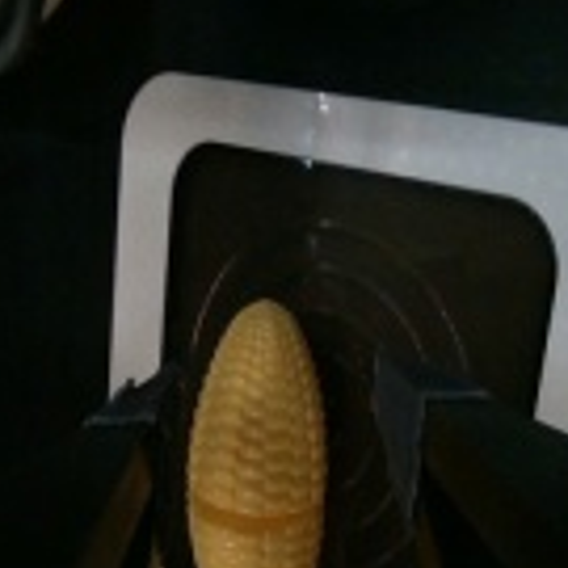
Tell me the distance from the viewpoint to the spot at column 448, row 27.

Its depth is about 7.2 in.

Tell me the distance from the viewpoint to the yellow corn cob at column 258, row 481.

Its depth is about 7.0 in.

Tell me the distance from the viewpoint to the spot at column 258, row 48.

Its depth is about 8.2 in.

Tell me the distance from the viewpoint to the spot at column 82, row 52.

Its depth is about 9.5 in.

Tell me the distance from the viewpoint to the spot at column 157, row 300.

Its depth is about 8.8 in.

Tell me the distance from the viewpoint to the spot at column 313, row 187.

Its depth is about 7.8 in.

